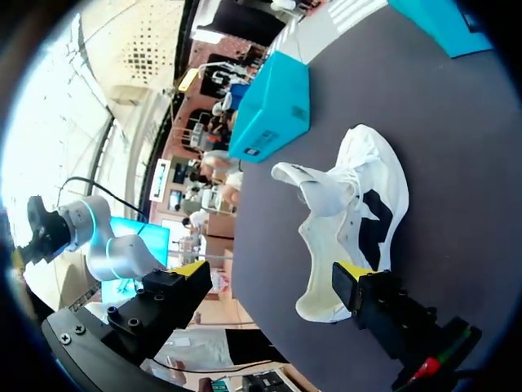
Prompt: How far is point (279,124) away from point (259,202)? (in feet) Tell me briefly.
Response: Approximately 1 ft.

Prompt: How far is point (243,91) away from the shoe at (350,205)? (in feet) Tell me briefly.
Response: Approximately 12 ft.

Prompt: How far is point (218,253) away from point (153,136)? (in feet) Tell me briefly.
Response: Approximately 18 ft.

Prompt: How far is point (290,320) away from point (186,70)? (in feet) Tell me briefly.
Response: Approximately 24 ft.

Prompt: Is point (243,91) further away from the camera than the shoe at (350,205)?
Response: yes

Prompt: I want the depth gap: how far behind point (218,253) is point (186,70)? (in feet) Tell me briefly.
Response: Something like 6 ft.

